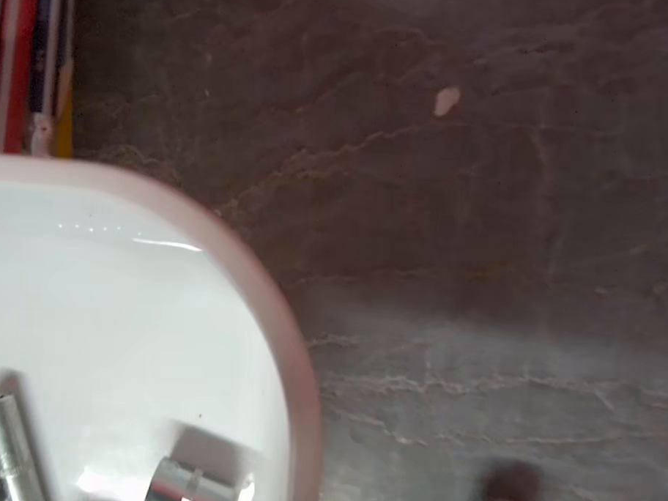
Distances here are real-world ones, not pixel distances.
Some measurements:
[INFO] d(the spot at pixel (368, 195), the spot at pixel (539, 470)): 0.090m
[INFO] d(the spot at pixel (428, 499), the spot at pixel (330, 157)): 0.102m
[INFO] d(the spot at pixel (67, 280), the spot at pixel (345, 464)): 0.107m
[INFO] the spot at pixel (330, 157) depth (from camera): 0.150m
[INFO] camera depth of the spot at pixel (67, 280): 0.151m
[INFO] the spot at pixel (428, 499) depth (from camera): 0.156m
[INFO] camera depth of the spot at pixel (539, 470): 0.155m
